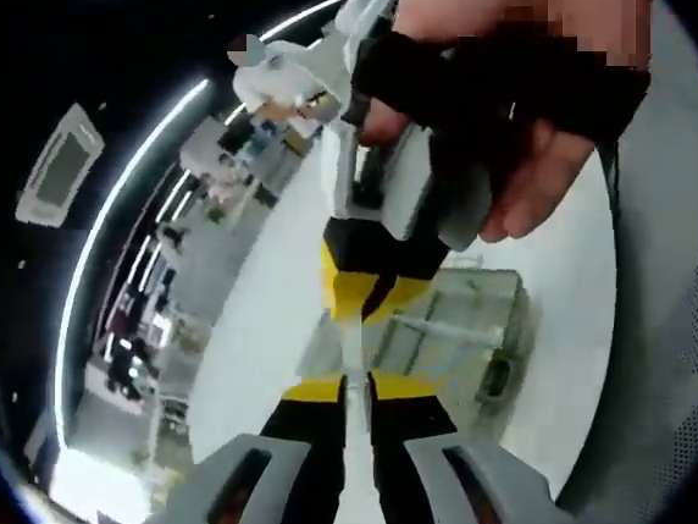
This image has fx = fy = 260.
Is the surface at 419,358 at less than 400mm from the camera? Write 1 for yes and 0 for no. 1
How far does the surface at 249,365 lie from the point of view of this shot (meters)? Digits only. 0.554
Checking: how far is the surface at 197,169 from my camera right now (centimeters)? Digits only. 396.5
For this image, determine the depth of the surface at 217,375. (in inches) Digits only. 28.4
